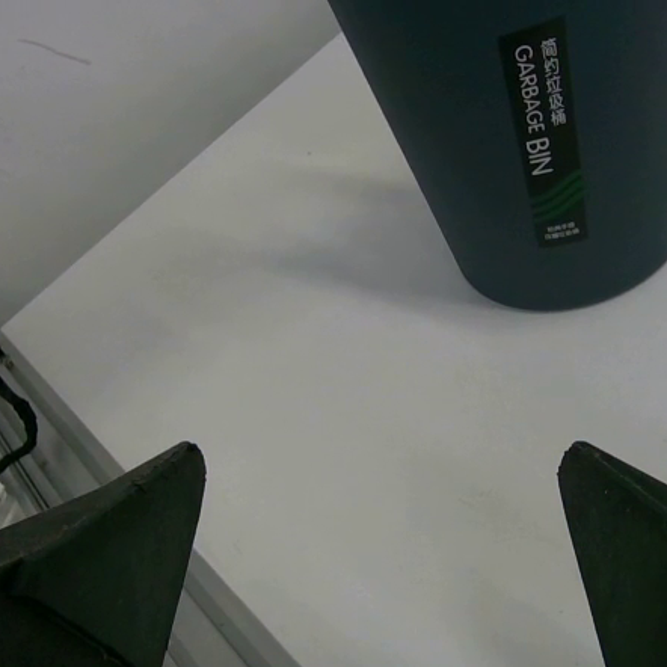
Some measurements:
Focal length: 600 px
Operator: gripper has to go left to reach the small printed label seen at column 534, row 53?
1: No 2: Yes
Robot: 1
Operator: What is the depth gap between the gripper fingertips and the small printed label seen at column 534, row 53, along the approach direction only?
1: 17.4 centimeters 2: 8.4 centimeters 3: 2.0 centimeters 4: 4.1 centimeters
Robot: 1
